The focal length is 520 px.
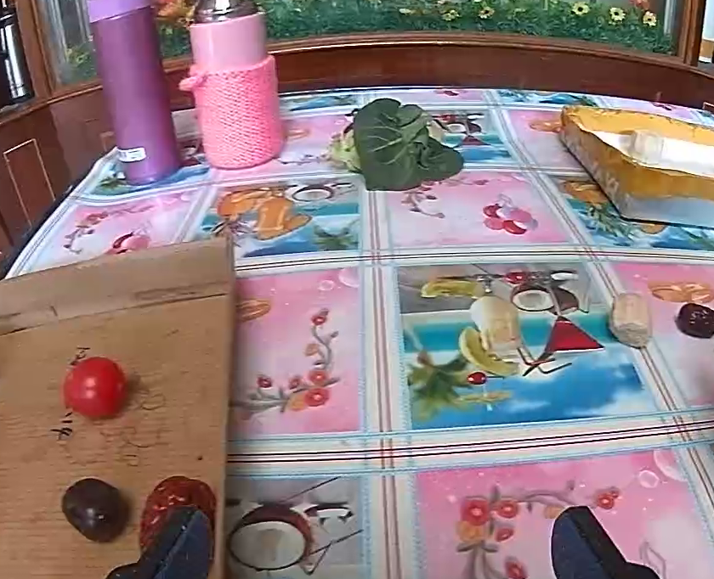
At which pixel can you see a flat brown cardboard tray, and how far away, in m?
(182,343), 0.282 m

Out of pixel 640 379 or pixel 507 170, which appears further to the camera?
pixel 507 170

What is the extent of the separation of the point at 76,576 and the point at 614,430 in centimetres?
24.8

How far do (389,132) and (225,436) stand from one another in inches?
11.80

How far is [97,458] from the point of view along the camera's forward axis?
0.22 metres

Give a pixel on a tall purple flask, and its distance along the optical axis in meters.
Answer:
[131, 71], 0.432 meters

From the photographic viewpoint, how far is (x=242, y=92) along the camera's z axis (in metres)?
0.44

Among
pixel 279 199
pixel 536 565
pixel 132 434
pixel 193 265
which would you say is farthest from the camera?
pixel 279 199

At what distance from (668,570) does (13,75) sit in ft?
5.86

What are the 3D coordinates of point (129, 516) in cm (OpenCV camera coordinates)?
(-9.9, 9.3, 19.2)

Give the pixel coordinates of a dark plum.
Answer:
[94, 508]

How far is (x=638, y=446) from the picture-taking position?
0.21 m

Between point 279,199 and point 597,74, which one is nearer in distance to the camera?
point 279,199

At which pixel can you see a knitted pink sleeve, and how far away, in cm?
[235, 80], 43.4 cm

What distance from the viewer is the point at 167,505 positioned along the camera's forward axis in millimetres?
169

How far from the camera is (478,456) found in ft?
0.70

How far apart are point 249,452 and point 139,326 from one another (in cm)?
12.4

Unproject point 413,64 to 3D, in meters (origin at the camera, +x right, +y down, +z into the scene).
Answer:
(0.136, -0.580, 1.247)

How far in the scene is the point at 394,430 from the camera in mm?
229

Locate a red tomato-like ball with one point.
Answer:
[94, 387]

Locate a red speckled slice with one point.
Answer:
[178, 500]

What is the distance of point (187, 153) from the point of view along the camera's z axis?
0.55 metres

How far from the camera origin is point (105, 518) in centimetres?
17.6
